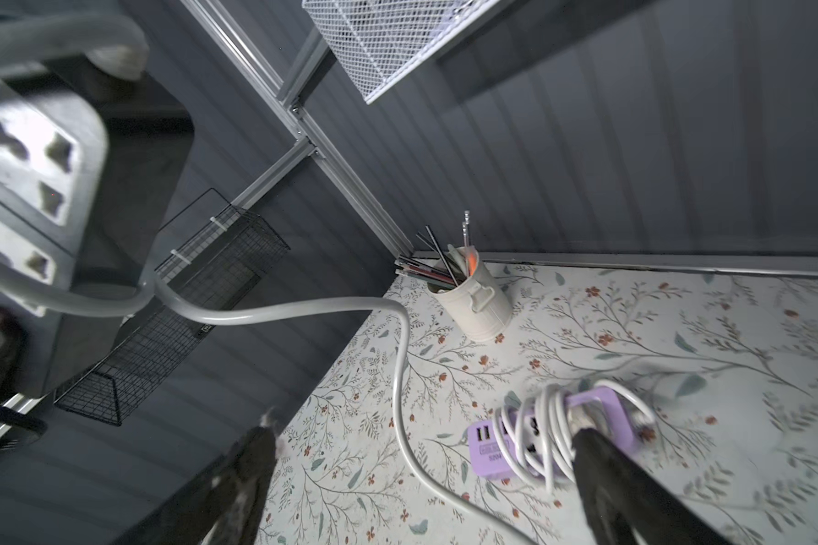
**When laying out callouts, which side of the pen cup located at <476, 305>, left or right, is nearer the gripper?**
Left.

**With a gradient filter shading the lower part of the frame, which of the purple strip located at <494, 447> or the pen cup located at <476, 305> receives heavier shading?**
The purple strip.

